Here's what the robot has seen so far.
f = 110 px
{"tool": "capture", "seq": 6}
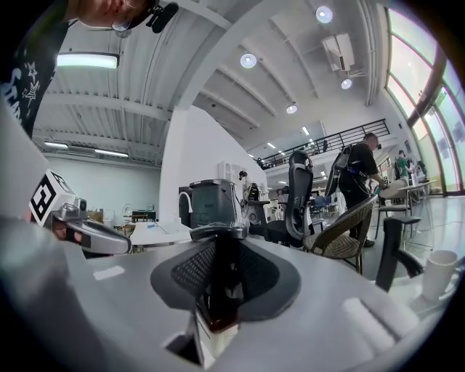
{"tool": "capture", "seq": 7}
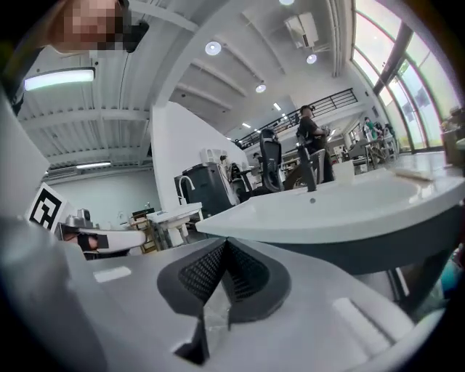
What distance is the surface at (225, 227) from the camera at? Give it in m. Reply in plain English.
Around 0.27m.

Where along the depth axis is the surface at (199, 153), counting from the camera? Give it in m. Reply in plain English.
The depth is 3.11m.

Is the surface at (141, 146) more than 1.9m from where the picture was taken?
Yes.

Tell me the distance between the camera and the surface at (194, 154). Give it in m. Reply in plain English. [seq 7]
About 2.99m.

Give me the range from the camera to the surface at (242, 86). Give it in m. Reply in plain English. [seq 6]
Estimated at 4.03m.

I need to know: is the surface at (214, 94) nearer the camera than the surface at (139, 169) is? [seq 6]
No.

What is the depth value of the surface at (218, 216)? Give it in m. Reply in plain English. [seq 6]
Approximately 1.26m.

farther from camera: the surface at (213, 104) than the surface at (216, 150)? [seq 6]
Yes.

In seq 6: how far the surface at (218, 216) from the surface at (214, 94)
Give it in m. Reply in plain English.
I get 5.71m.

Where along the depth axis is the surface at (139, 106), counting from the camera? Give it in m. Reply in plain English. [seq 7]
Close to 1.60m.

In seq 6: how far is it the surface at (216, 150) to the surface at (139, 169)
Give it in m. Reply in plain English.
roughly 3.35m

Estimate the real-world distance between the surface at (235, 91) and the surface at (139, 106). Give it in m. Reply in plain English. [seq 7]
Around 5.79m.

